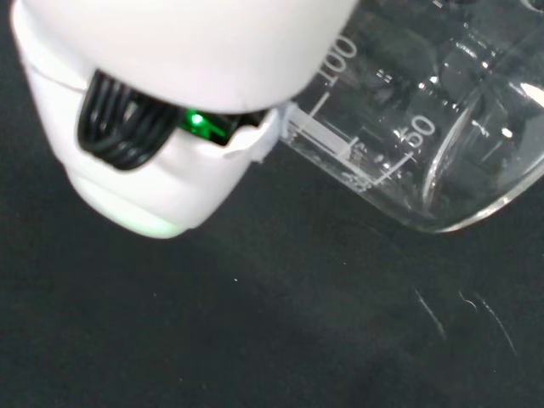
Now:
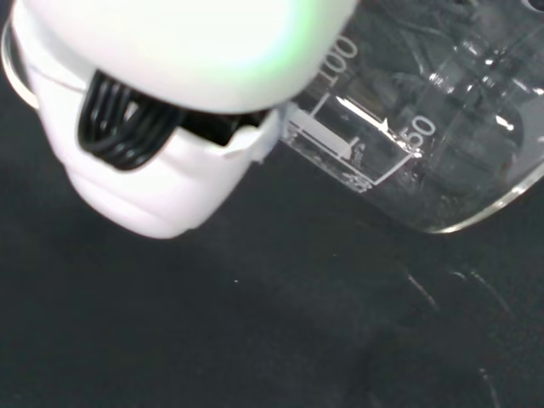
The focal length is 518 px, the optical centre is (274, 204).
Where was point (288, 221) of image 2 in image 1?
[300, 219]
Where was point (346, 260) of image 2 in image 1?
[357, 272]
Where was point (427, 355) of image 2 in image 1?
[430, 387]
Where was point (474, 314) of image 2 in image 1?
[480, 348]
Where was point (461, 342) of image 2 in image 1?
[465, 376]
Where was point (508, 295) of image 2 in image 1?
[515, 331]
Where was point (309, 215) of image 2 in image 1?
[324, 215]
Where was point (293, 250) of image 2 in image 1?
[302, 252]
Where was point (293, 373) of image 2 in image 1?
[287, 392]
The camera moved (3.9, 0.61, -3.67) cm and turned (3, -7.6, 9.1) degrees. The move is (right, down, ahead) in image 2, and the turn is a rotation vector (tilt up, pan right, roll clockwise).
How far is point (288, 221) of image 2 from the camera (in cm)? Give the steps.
In image 1: (300, 219)
Lens distortion: small
With the camera's turn undone = (300, 219) rotated by (-3, 7.6, -9.1) degrees = (374, 237)
Parallax in x = 374 - 288 = 86 px
Pixels from centre = 374 - 274 = 100 px
Depth = (focal length · move right - pixels from centre · move ahead) / parallax = (518 · 3.9 - 100 · (-3.67)) / 86 = (2020.2 - (-367)) / 86 = 2387.2 / 86 = 27.8 cm
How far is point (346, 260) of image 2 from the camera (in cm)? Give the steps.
In image 1: (357, 272)
Lens distortion: small
With the camera's turn undone = (357, 272) rotated by (-3, 7.6, -9.1) degrees = (443, 282)
Parallax in x = 443 - 346 = 97 px
Pixels from centre = 443 - 274 = 169 px
Depth = (focal length · move right - pixels from centre · move ahead) / parallax = (518 · 3.9 - 169 · (-3.67)) / 97 = (2020.2 - (-620.23)) / 97 = 2640.43 / 97 = 27.2 cm
